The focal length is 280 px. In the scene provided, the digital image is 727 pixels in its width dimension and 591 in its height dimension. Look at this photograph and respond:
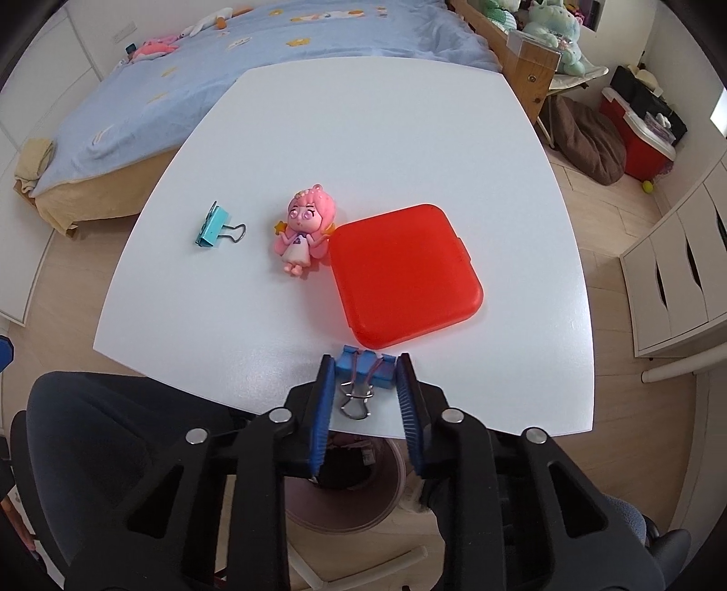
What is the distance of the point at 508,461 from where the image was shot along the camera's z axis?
2.49 inches

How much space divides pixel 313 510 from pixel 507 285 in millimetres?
448

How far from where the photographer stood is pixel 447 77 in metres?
0.229

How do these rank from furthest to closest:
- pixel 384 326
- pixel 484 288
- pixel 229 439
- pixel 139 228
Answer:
pixel 139 228
pixel 484 288
pixel 384 326
pixel 229 439

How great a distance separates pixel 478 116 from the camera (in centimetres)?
19.8

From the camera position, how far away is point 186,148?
8.18 inches

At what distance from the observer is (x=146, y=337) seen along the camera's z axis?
5.50 inches

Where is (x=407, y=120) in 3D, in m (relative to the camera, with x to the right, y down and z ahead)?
(0.036, -0.142, 0.195)

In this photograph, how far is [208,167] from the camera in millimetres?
191

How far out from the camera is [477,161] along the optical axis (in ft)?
0.573

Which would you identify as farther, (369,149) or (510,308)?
(369,149)

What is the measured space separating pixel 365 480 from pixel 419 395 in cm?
50.8

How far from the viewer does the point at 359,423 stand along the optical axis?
0.120 m

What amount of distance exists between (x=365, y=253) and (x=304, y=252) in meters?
0.035

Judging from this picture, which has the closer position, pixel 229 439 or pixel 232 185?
pixel 229 439

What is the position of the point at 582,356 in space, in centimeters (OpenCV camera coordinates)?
(12.6, 3.6, 12.1)

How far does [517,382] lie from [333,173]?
0.167m
